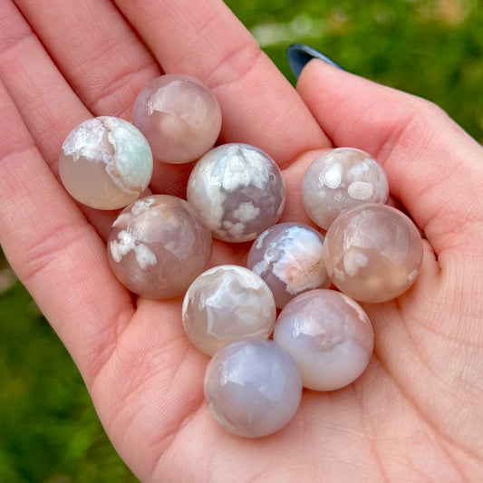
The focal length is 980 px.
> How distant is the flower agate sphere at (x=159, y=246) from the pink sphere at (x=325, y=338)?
4.1 centimeters
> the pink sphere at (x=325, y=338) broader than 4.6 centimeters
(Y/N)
N
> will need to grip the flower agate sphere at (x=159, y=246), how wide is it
2.2 centimeters
